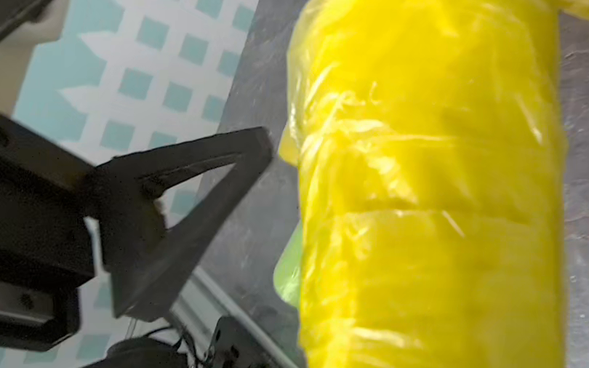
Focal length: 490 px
farther one between the surface at (160,366) and the yellow roll @ (429,175): surface at (160,366)
the surface at (424,123) range from camera (mm): 73
lens-to-surface at (116,61) distance (mm): 622
the surface at (123,204) z-depth (mm): 226
the surface at (65,102) observed depth (mm): 610
the surface at (116,61) → the yellow roll @ (429,175) length (mm): 605
